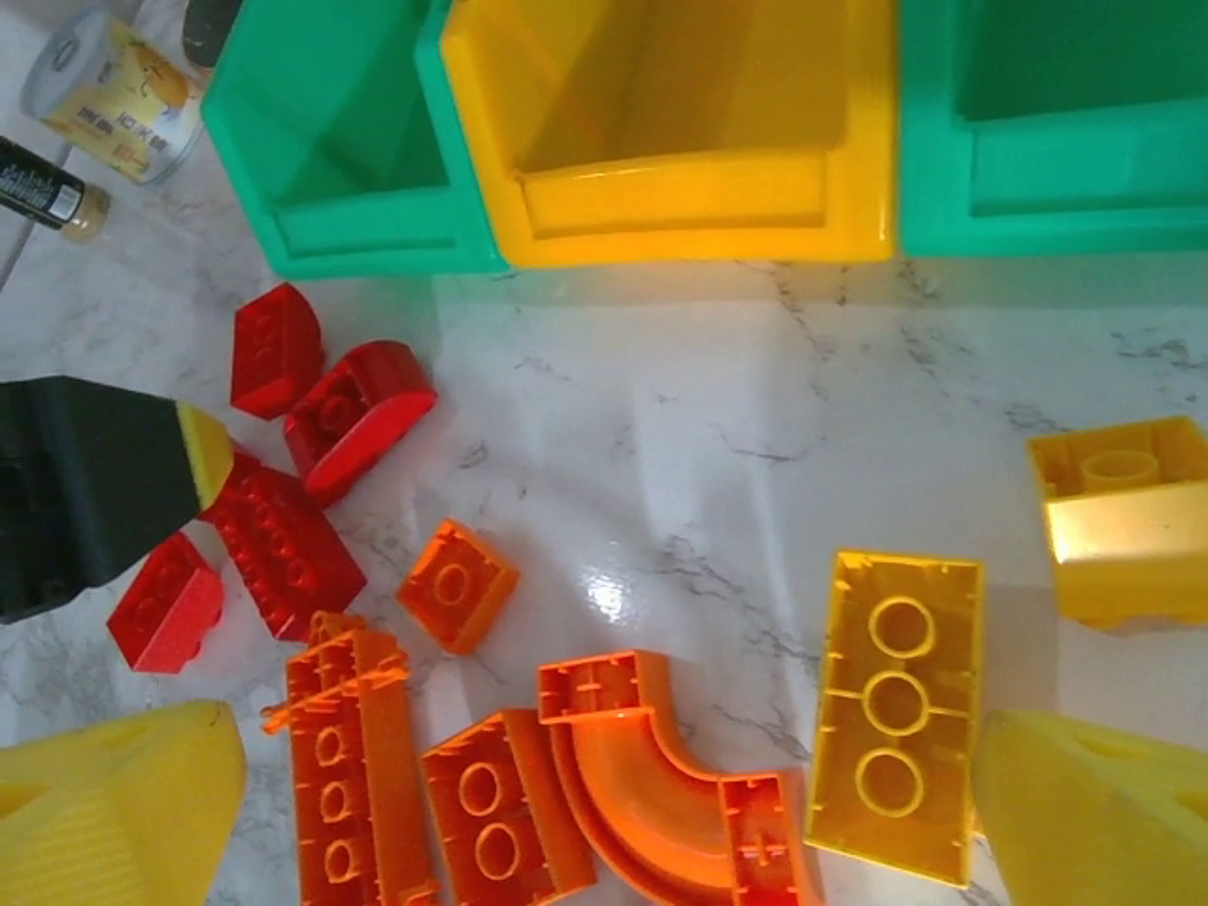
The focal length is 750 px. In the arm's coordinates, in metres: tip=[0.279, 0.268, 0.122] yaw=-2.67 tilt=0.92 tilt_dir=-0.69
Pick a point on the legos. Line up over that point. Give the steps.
Legos: pixel (897, 718)
Where the gripper would land: (817, 753)
Gap right in the picture ≈ 0.022 m
Gap up in the picture ≈ 0.007 m
Picture right, in the arm's axes = (cos(yaw), sin(yaw)) = (cos(-2.67), sin(-2.67)) = (-0.891, -0.454)
Picture up, in the arm's axes = (-sin(yaw), cos(yaw)) = (0.454, -0.891)
Move = gap right × picture right + gap up × picture up = 0.022 × (-0.891, -0.454) + 0.007 × (0.454, -0.891) = (-0.016, -0.016) m
New position = tip + move = (0.279, 0.268) + (-0.016, -0.016) = (0.263, 0.252) m
Length of the move = √((-0.016)² + (-0.016)²) = 0.023 m
Lined up to begin with (within 0.02 m)? 0.023 ≥ 0.02, so no
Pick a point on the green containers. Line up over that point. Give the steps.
Green containers: pixel (331, 153)
Where the gripper would land: (817, 753)
Gap right in the picture ≈ -0.162 m
Gap up in the picture ≈ 0.228 m
Picture right, in the arm's axes = (cos(yaw), sin(yaw)) = (cos(-2.67), sin(-2.67)) = (-0.891, -0.454)
Picture up, in the arm's axes = (-sin(yaw), cos(yaw)) = (0.454, -0.891)
Move = gap right × picture right + gap up × picture up = -0.162 × (-0.891, -0.454) + 0.228 × (0.454, -0.891) = (0.248, -0.130) m
New position = tip + move = (0.279, 0.268) + (0.248, -0.130) = (0.527, 0.138) m
Length of the move = √(0.248² + (-0.130)²) = 0.280 m
Lined up to begin with (within 0.02 m)? 0.280 ≥ 0.02, so no
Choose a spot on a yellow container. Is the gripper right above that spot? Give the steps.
Yellow container: pixel (680, 114)
Where the gripper would land: (817, 753)
Gap right in the picture ≈ -0.022 m
Gap up in the picture ≈ 0.206 m
Picture right, in the arm's axes = (cos(yaw), sin(yaw)) = (cos(-2.67), sin(-2.67)) = (-0.891, -0.454)
Picture up, in the arm's axes = (-sin(yaw), cos(yaw)) = (0.454, -0.891)
Move = gap right × picture right + gap up × picture up = -0.022 × (-0.891, -0.454) + 0.206 × (0.454, -0.891) = (0.113, -0.174) m
New position = tip + move = (0.279, 0.268) + (0.113, -0.174) = (0.392, 0.094) m
Length of the move = √(0.113² + (-0.174)²) = 0.207 m
Lined up (within 0.02 m)? 0.207 ≥ 0.02, so no
